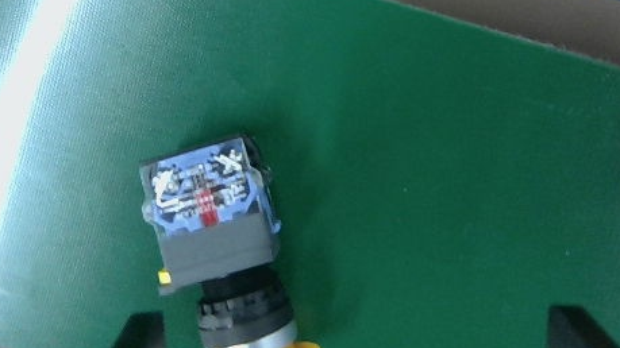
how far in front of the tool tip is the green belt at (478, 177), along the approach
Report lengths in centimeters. Around 5.6 centimetres
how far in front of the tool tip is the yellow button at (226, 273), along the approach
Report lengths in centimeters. Around 3.3 centimetres
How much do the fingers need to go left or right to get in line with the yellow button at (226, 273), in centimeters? Left: 3.7 centimetres
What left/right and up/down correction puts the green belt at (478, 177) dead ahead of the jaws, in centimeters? Right: 4.6 centimetres / up: 2.5 centimetres
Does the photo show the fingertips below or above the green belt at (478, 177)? Below
